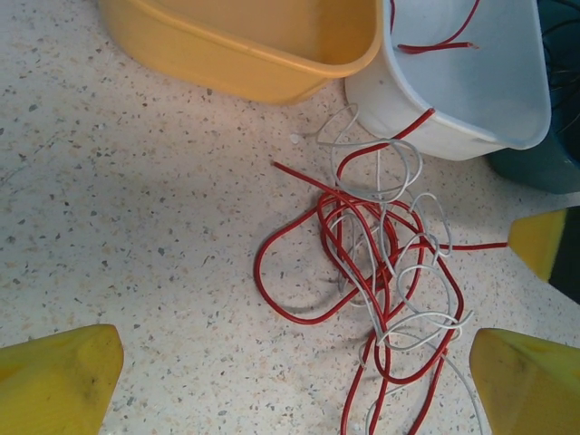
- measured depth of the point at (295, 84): 200 millimetres
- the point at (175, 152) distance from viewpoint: 205 millimetres
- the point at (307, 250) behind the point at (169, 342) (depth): 48 millimetres
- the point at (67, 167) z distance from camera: 179 millimetres
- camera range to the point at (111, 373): 91 millimetres
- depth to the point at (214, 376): 189 millimetres
